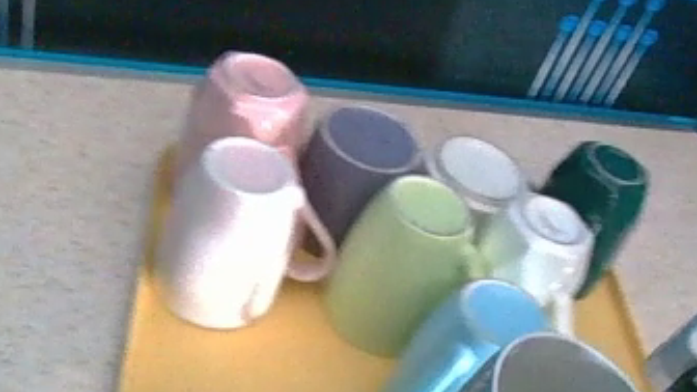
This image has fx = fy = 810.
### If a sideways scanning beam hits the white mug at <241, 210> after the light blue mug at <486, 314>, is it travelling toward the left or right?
left

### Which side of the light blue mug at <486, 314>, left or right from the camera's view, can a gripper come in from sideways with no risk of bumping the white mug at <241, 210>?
right

